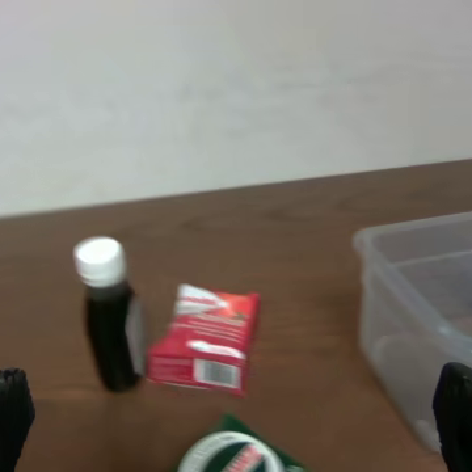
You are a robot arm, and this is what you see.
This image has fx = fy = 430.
If the bottle at column 112, row 308 were moved slightly leftward in the frame, would it get farther from the red packet at column 199, row 354 in the image?
Answer: yes
If a cloth is pulled across the picture starting from the left edge, which gets covered first: the bottle at column 112, row 308 or the red packet at column 199, row 354?
Answer: the bottle
